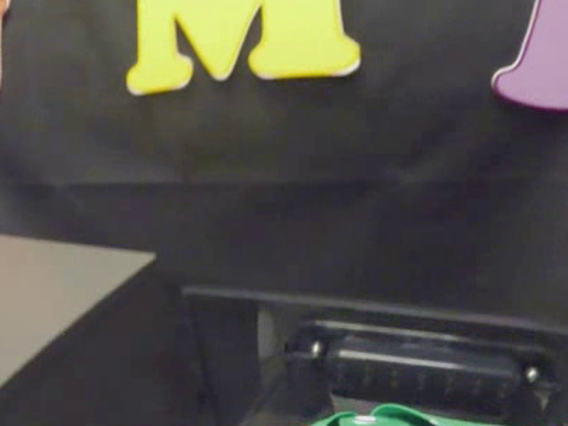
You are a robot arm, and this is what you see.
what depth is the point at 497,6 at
49.6 centimetres.

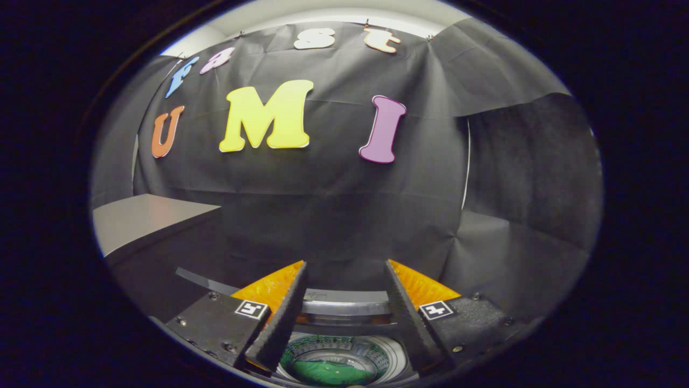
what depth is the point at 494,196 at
43.6 centimetres.

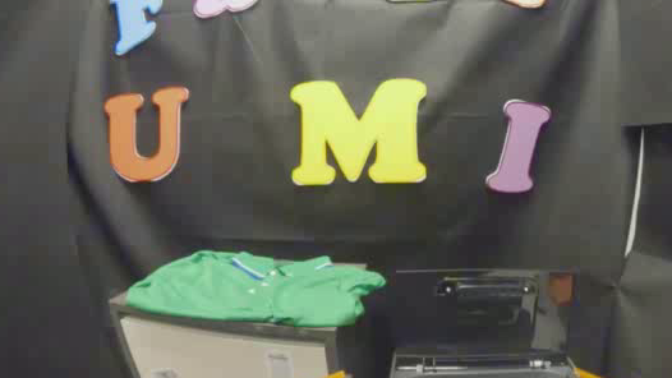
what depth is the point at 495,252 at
110.2 centimetres.

